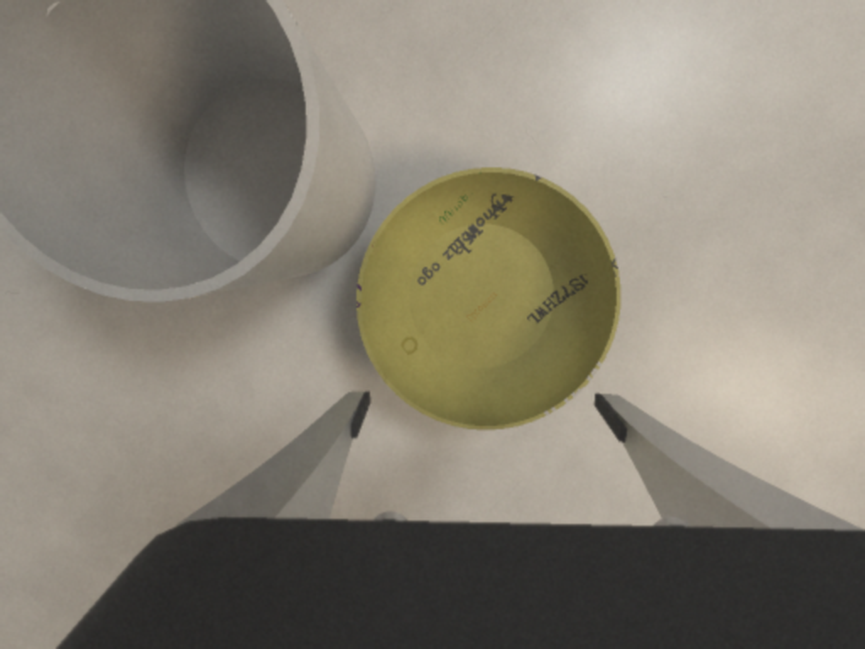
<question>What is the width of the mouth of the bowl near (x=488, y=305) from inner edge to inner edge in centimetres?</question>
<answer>About 10.1 cm.</answer>
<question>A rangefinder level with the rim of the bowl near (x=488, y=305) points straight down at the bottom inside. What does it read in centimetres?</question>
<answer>About 2.7 cm.</answer>
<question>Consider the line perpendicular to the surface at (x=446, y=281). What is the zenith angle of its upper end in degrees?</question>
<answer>About 0°.</answer>
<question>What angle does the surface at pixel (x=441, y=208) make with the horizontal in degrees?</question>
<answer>About 50°.</answer>
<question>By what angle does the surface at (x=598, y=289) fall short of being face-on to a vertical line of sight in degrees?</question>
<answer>About 64°.</answer>
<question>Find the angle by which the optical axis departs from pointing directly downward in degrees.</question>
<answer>About 10°.</answer>
